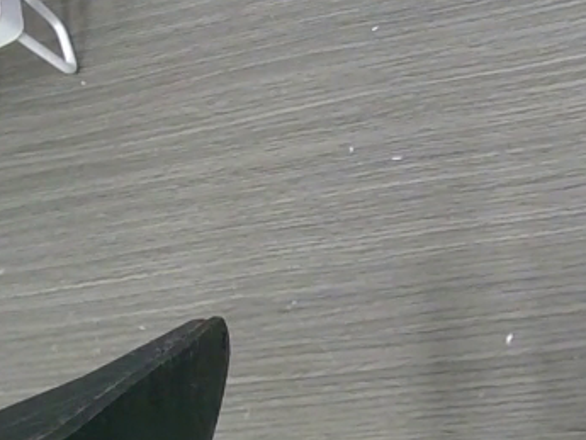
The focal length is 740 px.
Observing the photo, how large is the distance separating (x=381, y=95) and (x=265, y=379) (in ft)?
0.431

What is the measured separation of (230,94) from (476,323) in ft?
0.529

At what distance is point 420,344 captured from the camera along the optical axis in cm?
28.6

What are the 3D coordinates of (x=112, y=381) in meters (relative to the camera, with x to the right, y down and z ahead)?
(-0.026, 0.024, 0.114)

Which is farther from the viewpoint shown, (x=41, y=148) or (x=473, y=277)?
(x=41, y=148)

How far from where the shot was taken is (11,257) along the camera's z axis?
38.8 centimetres

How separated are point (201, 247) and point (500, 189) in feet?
0.447

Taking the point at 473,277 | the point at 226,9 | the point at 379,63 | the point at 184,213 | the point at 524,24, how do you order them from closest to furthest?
the point at 473,277 → the point at 524,24 → the point at 379,63 → the point at 184,213 → the point at 226,9

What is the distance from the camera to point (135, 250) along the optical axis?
35.8 cm

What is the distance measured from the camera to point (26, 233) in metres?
0.388

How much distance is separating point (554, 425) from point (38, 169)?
278 millimetres

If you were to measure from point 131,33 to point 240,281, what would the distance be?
14.8 cm

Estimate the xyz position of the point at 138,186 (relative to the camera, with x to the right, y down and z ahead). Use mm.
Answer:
(-69, -15, 367)

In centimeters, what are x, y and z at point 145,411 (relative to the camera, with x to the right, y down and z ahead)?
(-2.2, 2.9, 11.6)

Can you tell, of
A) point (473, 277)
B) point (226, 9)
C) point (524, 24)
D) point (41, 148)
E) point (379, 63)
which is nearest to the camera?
point (473, 277)

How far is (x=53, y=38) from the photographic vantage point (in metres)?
0.411

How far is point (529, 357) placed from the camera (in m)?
0.265

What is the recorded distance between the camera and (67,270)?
1.217 ft

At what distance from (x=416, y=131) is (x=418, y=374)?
10.3cm

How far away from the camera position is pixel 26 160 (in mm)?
401

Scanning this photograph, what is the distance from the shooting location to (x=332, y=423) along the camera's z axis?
29.3 cm

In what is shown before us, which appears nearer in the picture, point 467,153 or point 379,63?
point 467,153
